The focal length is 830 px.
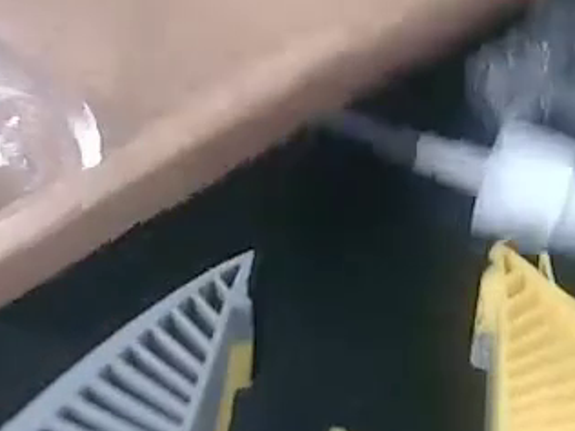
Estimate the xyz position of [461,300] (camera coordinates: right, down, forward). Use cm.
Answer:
(4.3, 2.1, 20.2)

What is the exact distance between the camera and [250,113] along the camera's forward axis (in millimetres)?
156

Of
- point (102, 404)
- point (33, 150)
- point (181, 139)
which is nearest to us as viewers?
point (102, 404)

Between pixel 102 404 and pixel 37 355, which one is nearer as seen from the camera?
pixel 102 404

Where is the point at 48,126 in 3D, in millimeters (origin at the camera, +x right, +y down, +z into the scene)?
(-59, -22, 210)

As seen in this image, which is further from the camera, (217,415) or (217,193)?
(217,193)

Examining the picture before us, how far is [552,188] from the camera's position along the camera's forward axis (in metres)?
0.194

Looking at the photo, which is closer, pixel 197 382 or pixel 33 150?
pixel 197 382

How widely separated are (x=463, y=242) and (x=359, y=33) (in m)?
0.071

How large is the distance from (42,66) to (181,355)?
12.6cm

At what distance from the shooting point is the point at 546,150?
19.8cm

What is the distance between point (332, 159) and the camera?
20.7cm

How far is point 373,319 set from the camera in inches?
7.97

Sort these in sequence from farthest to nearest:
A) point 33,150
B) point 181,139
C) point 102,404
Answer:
point 33,150
point 181,139
point 102,404

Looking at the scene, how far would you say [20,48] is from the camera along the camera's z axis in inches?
8.41

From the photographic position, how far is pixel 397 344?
0.201 meters

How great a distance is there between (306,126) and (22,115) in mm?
71

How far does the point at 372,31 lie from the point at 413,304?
75 millimetres

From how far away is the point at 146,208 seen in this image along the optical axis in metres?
0.187

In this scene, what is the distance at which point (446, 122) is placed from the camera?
0.207m

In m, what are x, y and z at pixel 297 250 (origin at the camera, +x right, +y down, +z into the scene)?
(0.003, 0.009, 0.205)

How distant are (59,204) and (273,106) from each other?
4.4 centimetres

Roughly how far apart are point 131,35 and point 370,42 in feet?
0.259
